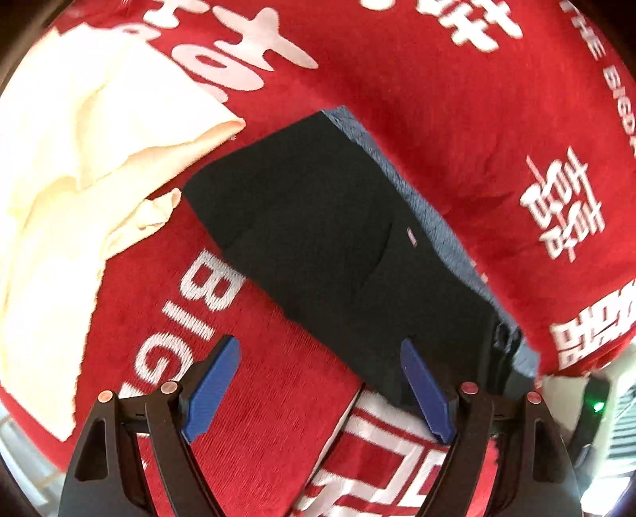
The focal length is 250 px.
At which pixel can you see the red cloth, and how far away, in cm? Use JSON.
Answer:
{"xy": [437, 100], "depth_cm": 20.1}

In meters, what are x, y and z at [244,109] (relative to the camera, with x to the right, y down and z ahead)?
(-0.067, -0.142, 0.173)

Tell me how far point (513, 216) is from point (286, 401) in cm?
34.7

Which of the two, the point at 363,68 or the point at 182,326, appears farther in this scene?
the point at 363,68

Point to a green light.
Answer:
(598, 405)

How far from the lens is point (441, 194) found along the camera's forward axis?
0.293 m

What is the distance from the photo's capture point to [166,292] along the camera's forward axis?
11.5 cm

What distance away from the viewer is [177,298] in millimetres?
118

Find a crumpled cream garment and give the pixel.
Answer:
(80, 159)

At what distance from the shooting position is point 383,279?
0.193m

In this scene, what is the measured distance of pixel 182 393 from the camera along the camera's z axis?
6.4cm

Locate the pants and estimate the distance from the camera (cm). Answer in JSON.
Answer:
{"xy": [318, 223], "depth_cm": 16.2}

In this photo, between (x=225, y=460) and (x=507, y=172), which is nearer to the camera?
(x=225, y=460)

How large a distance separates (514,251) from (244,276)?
1.253 feet

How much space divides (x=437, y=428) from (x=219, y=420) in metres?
0.113

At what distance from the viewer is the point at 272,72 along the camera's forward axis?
0.212 meters

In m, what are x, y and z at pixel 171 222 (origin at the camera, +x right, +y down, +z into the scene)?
(-0.089, -0.029, 0.125)

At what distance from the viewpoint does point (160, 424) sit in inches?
1.98

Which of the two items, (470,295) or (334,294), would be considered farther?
(470,295)

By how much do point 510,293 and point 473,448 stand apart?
1.438 ft

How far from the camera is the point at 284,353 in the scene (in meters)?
0.146
